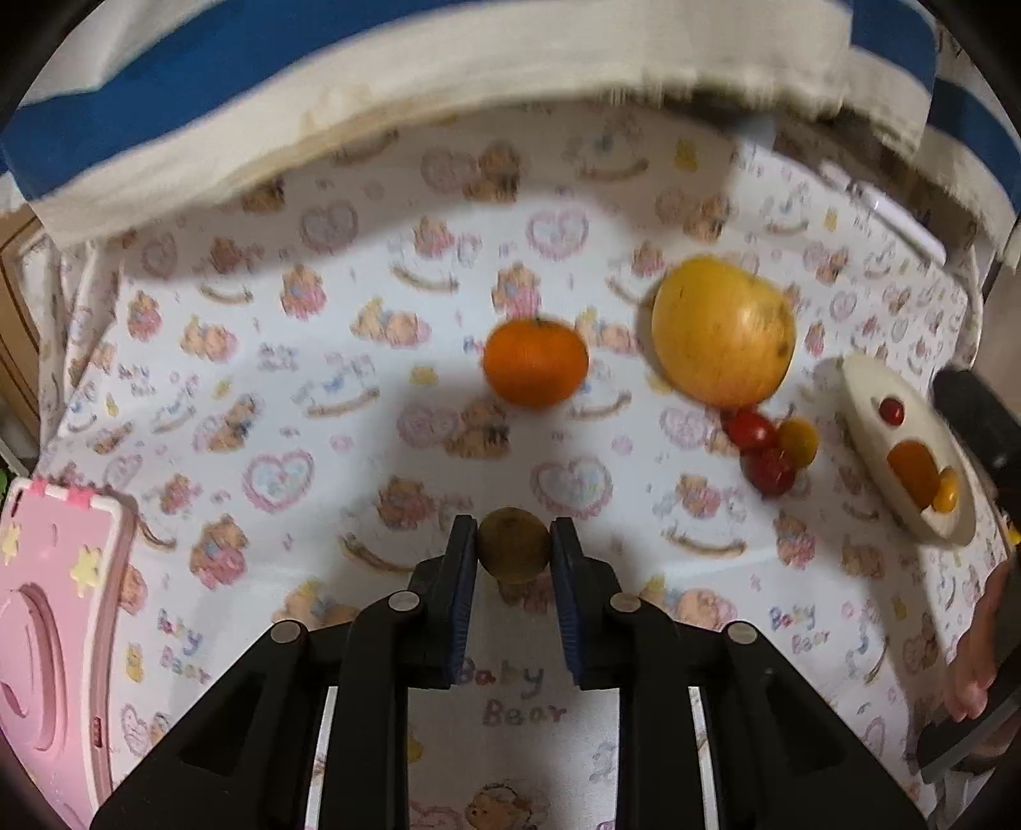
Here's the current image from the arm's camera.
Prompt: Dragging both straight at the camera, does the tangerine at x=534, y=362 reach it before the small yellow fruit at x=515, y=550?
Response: no

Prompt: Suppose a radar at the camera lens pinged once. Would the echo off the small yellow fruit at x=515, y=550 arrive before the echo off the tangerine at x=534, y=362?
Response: yes

